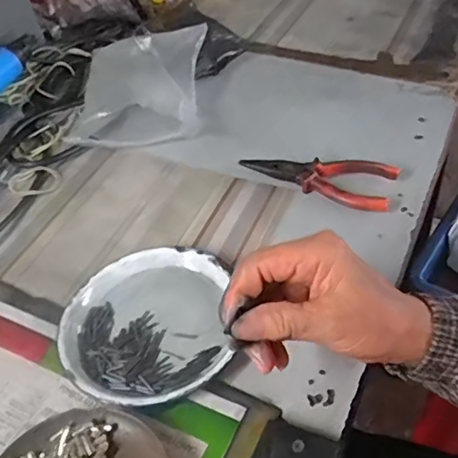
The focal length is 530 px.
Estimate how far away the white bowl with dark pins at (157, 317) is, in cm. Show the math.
Opposite edges: (58, 351), (235, 351)
Actual size across the view ≈ 13.2 cm
Size in the image = 235 - 58 = 177 px
Distance = focal length × actual size / size in the image = 530 × 13.2 / 177 = 39.5 cm
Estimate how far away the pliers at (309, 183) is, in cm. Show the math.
Opposite edges: (243, 159), (397, 178)
Actual size across the view ≈ 14.6 cm
Size in the image = √((397 - 243)² + (178 - 159)²) = 155 px
Distance = focal length × actual size / size in the image = 530 × 14.6 / 155 = 49.9 cm
